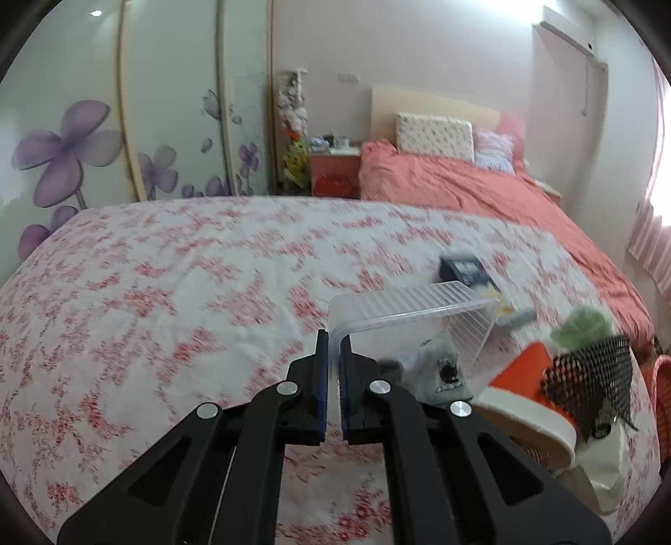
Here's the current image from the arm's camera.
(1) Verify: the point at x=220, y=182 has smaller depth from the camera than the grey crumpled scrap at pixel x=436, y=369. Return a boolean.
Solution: false
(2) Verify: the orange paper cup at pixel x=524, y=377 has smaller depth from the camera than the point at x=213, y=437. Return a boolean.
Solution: false
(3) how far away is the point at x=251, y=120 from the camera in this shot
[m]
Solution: Roughly 1.655 m.
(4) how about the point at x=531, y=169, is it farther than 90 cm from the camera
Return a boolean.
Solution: true
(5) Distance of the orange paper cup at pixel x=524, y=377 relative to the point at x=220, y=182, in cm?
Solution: About 171.1 cm apart.
